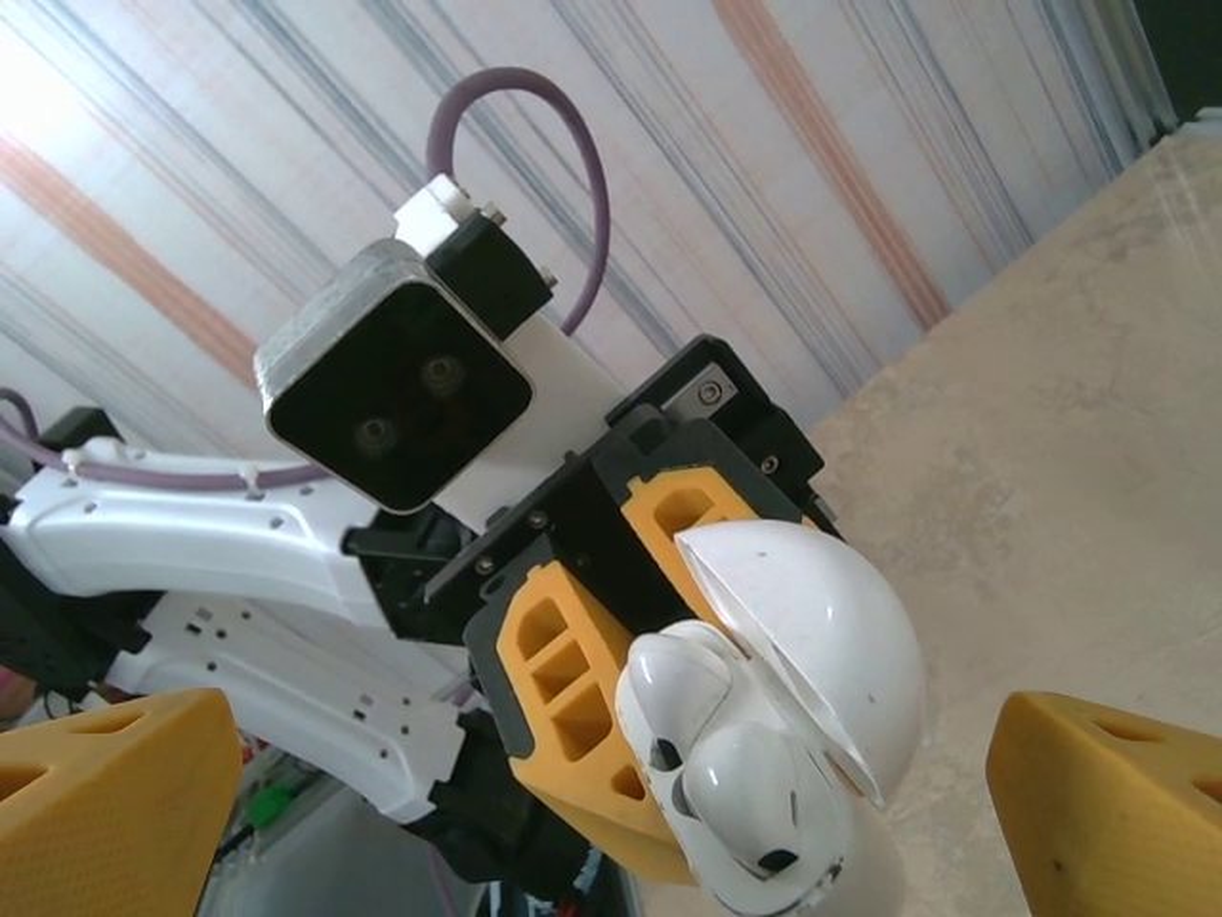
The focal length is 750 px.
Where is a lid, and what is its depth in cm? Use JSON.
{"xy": [804, 602], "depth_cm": 8.4}
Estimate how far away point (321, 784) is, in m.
0.892
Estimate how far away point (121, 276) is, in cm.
63.5
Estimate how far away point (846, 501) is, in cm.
61.7
